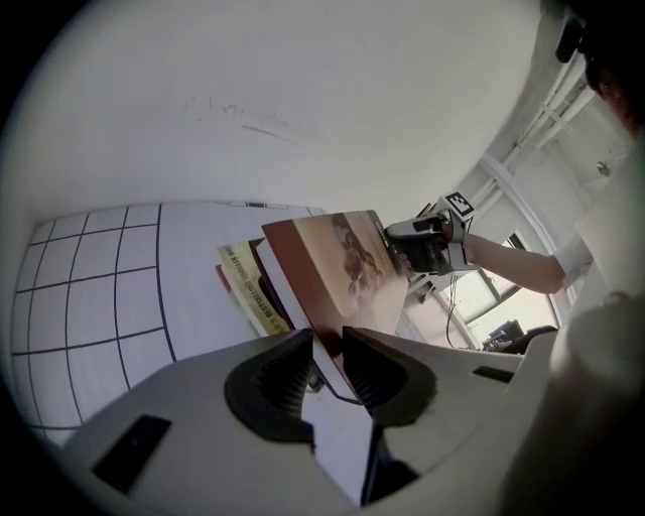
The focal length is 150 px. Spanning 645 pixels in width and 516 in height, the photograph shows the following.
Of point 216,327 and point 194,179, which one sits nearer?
point 216,327

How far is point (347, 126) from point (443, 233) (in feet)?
0.90

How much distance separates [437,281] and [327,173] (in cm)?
273.0

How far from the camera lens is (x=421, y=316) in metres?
1.78

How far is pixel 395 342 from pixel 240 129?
0.28 m

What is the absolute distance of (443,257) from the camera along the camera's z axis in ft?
0.77

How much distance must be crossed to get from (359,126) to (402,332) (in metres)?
0.43

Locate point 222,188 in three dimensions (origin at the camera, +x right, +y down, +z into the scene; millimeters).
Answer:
(-169, -111, 212)

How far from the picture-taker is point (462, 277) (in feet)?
6.88

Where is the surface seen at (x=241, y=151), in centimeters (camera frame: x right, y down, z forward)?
(-12.4, -15.6, 18.5)

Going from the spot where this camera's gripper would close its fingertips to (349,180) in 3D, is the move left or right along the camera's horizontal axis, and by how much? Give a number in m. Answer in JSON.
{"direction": "right", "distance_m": 0.059}

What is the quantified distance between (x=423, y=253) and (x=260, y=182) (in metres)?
0.34

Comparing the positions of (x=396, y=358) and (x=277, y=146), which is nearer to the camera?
(x=396, y=358)

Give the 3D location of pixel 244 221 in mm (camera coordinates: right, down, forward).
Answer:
(-131, -57, 229)

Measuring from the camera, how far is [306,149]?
24.7 centimetres

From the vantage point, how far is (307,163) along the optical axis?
0.27 metres

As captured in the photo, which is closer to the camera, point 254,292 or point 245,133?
point 254,292

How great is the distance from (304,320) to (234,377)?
52 mm

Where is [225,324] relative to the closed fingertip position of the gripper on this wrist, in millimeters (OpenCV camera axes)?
(-108, 16, 21)

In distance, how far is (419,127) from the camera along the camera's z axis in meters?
0.33

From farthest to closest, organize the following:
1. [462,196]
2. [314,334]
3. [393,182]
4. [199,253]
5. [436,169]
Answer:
[436,169] → [393,182] → [462,196] → [199,253] → [314,334]

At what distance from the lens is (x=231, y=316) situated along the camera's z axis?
0.456 feet

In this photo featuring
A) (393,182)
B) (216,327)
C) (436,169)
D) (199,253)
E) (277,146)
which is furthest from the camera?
(436,169)

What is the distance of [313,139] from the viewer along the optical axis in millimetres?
236

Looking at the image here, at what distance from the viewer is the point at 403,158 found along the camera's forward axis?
1.424 ft

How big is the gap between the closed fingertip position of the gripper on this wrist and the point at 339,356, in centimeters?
2.5

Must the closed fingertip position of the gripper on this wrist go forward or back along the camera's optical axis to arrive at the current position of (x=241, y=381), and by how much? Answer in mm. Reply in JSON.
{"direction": "back", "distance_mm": 67}
